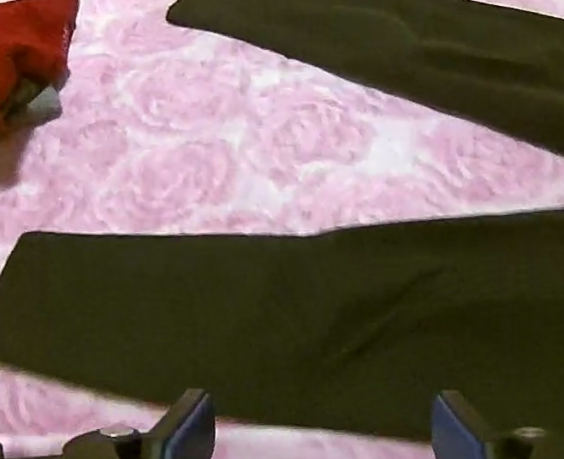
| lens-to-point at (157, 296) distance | 0.51 m |
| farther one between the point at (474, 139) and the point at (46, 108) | The point at (46, 108) |
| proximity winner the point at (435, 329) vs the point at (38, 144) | The point at (435, 329) |
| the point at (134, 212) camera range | 0.59 m |
